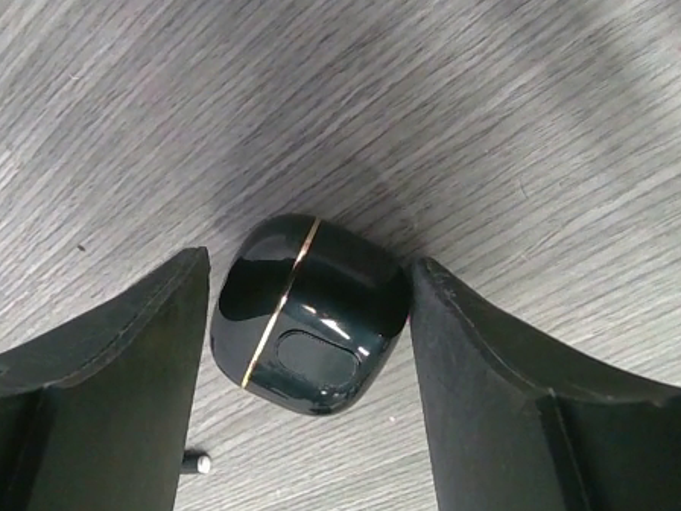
Distance between end-effector fingertips and the black earbud?
Options: 3.1 centimeters | 1.4 centimeters

1.4 centimeters

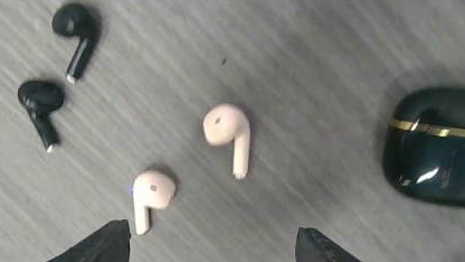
Distance between end-effector fingertips and the black case located at column 464, row 147?
Options: 4.6 centimeters | 9.5 centimeters

9.5 centimeters

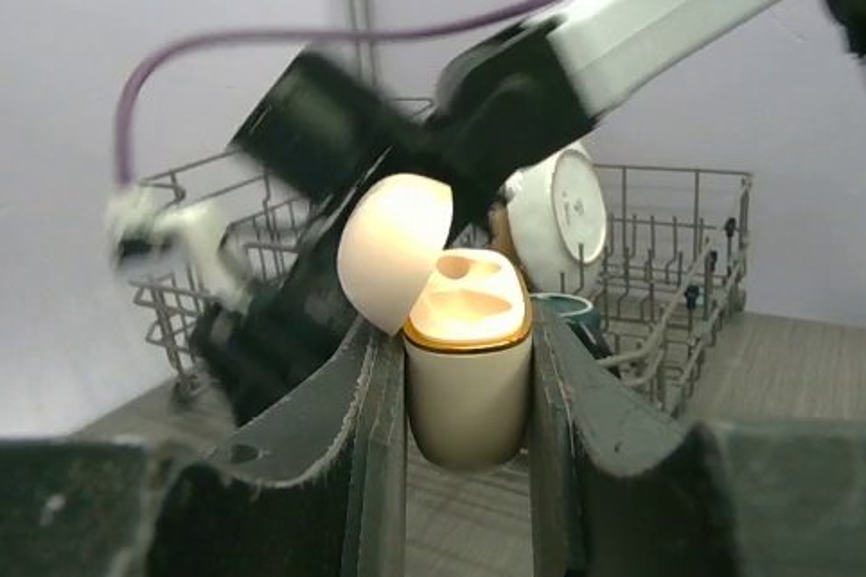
Distance between end-effector fingertips and the cream charging case located at column 459, row 302?

3.2 centimeters

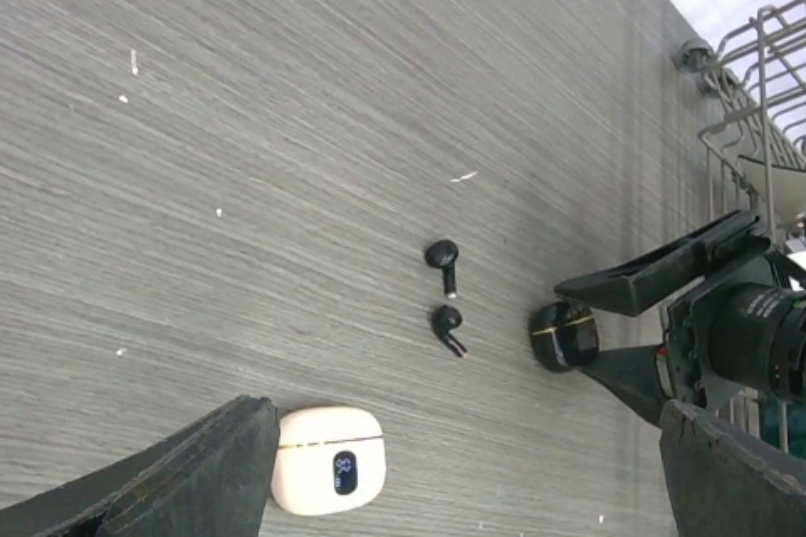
Distance between end-effector fingertips and the charging case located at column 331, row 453?
Options: 14.3 centimeters | 6.7 centimeters

14.3 centimeters

